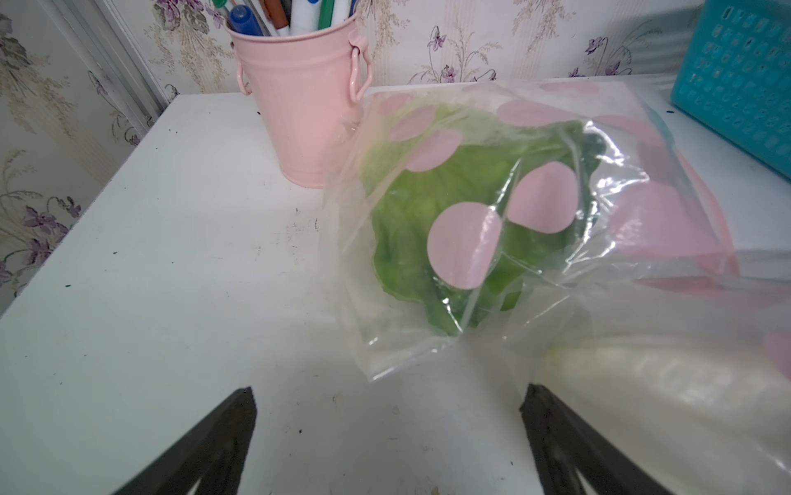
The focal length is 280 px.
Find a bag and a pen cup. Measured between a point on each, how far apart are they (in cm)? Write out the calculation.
Bag: pixel (490, 182), depth ≈ 9.5 cm
Pen cup: pixel (300, 73), depth ≈ 17.5 cm
Offset in the image plane ≈ 12.2 cm
Depth offset = 17.5 − 9.5 = 8.0 cm
Distance = √(offset in the image plane² + depth offset²) = √(12.2² + 8.0²) = 14.6 cm
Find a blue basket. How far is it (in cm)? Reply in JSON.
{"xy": [712, 85], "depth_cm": 27.9}
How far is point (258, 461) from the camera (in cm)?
14.4
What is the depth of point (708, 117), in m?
0.29
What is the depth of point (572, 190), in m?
0.09
